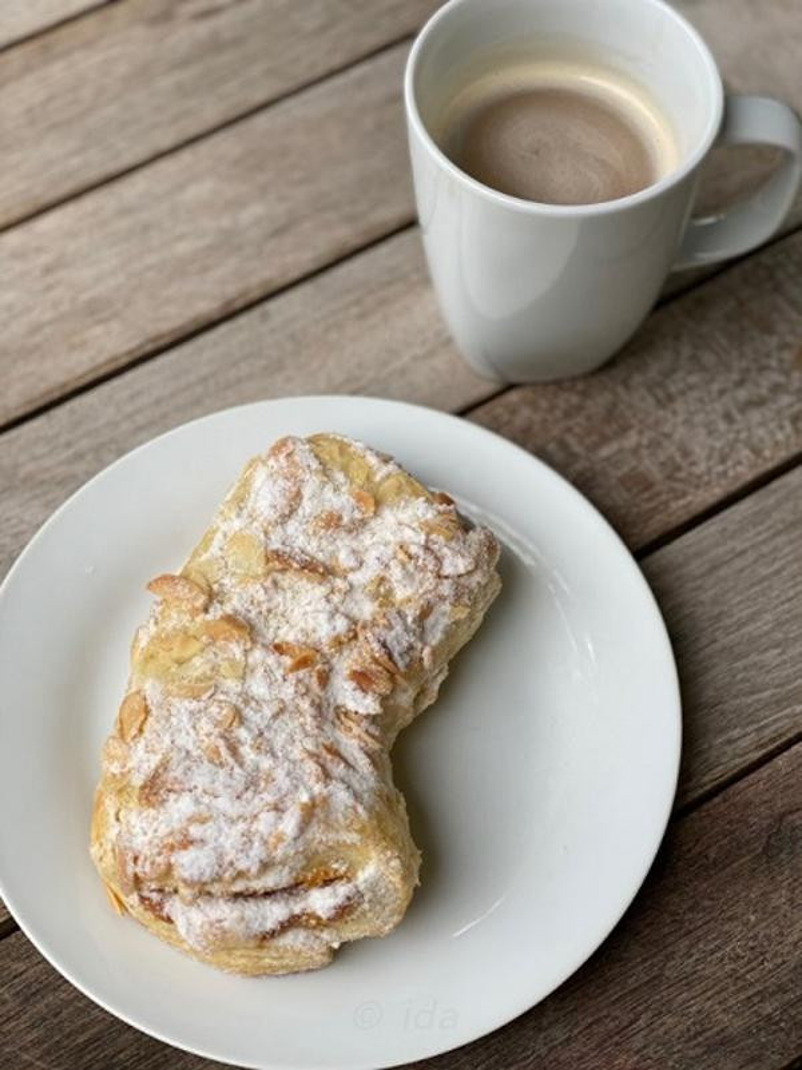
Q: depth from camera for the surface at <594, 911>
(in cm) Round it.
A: About 59 centimetres.
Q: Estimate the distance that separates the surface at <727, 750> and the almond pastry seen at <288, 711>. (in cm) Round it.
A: About 15 centimetres.
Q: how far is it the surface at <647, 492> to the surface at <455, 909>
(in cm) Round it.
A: About 16 centimetres.
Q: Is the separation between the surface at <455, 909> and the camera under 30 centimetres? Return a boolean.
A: False
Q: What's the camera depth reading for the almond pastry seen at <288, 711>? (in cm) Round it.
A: About 57 centimetres.
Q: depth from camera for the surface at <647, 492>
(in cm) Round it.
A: About 68 centimetres.
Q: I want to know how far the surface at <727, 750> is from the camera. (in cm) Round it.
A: About 64 centimetres.
